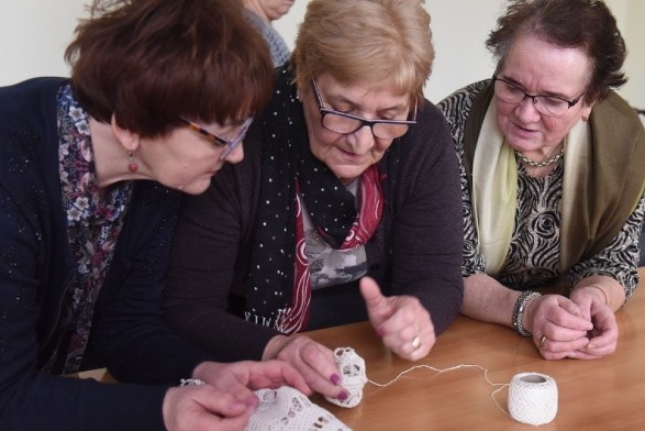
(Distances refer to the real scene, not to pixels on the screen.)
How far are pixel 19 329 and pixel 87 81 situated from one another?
1.16 feet

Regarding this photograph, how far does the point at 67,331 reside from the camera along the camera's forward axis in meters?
1.40

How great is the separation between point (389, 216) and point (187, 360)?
53cm

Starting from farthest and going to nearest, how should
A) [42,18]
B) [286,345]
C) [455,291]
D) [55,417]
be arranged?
[42,18] → [455,291] → [286,345] → [55,417]

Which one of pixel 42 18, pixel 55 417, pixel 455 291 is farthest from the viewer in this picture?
pixel 42 18

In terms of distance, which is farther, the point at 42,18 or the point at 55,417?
the point at 42,18

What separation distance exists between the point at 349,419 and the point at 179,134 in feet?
1.60

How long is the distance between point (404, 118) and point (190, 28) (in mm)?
492

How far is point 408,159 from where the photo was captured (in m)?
1.62

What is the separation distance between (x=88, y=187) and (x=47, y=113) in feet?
0.40

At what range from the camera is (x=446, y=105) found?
1.93 m

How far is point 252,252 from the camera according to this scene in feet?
5.19

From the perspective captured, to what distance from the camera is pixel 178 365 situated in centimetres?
135

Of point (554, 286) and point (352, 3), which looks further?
point (554, 286)

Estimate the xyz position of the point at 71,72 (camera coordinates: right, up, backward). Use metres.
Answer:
(-0.36, 0.20, -1.17)

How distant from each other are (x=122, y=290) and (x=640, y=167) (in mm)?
1140

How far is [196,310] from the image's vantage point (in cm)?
148

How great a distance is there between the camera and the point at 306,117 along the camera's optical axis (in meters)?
1.55

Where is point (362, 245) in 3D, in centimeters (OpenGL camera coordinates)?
(8, -6, -169)

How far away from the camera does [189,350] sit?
138 cm

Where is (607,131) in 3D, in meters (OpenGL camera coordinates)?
(0.63, 0.19, -1.79)

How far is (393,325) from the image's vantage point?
4.53 feet

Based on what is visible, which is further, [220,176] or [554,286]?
[554,286]
